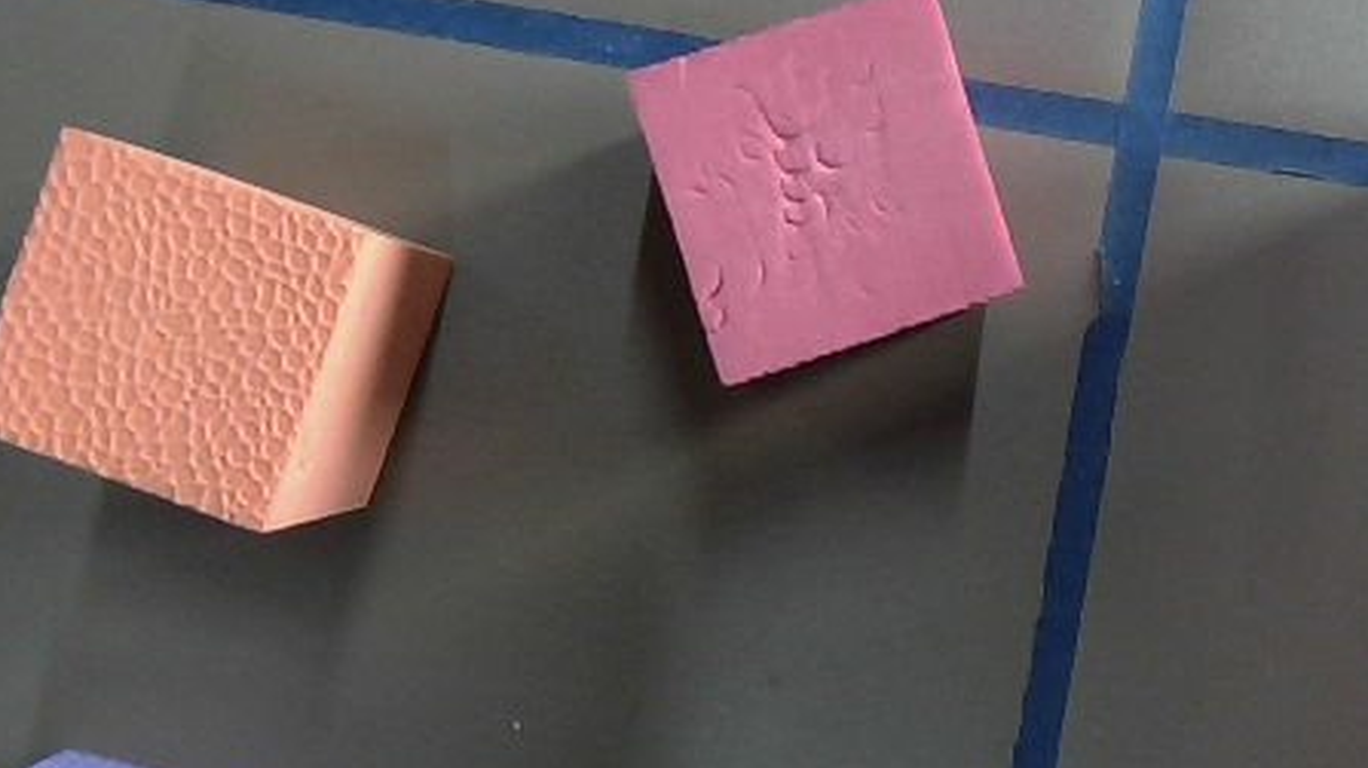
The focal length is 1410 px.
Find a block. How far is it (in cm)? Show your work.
Position in the image: (209, 338)
Edges: (15, 273), (398, 410)
Apparent size = √((398 − 15)² + (410 − 273)²) = 407 px
Real size ≈ 7.8 cm
Depth = focal length × real size ÷ apparent size = 1410 × 7.8 ÷ 407 = 27.0 cm
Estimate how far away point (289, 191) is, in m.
0.322
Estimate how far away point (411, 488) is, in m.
0.324
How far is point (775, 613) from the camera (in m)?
0.324
